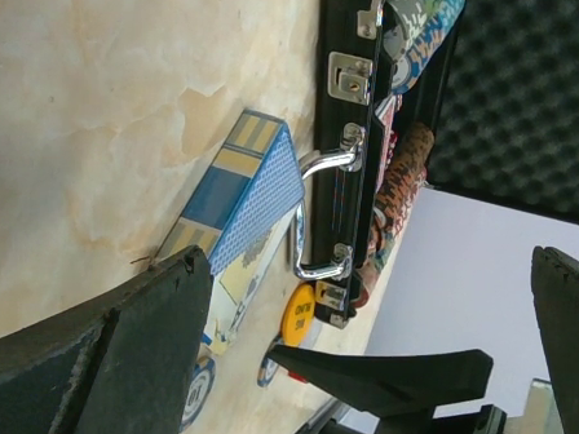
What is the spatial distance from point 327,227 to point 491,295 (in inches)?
26.71

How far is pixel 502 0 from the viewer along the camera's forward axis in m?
0.443

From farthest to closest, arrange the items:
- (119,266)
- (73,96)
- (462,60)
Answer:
(462,60), (119,266), (73,96)

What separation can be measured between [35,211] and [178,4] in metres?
0.078

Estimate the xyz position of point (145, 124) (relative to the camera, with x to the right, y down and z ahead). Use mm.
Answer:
(-46, -31, 190)

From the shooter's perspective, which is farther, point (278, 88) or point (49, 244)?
point (278, 88)

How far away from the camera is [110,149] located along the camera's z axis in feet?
0.586

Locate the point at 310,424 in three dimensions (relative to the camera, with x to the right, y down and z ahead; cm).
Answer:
(2.7, 23.9, 66.0)

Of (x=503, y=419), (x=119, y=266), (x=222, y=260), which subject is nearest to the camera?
(x=119, y=266)

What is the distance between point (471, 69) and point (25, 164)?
436 millimetres

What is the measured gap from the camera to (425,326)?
1.008 m

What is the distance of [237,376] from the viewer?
36.5 centimetres

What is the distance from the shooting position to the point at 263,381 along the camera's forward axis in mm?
415

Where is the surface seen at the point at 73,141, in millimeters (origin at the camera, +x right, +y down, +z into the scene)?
(-59, -21, 163)

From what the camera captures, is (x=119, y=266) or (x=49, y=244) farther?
(x=119, y=266)

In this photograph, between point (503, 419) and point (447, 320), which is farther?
point (447, 320)

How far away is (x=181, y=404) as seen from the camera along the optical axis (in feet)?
0.438

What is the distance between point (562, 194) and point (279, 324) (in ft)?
1.111

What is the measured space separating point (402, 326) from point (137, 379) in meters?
0.960

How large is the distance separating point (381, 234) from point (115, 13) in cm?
31.9

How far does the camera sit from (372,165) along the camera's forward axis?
0.347 m

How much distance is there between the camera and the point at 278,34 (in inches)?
10.03

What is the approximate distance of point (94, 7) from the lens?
0.152 metres
